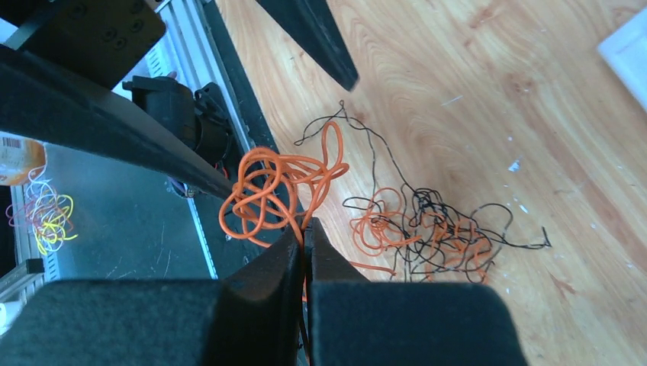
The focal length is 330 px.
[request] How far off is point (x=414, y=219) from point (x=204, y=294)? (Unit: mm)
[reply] ~341 millimetres
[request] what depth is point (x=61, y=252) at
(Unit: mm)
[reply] ~612 millimetres
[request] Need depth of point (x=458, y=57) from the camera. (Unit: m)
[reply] ~0.358 metres
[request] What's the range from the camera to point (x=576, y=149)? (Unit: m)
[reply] ~0.301 metres
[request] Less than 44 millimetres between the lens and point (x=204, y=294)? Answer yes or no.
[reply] yes
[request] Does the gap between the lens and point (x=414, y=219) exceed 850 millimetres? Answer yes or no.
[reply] no
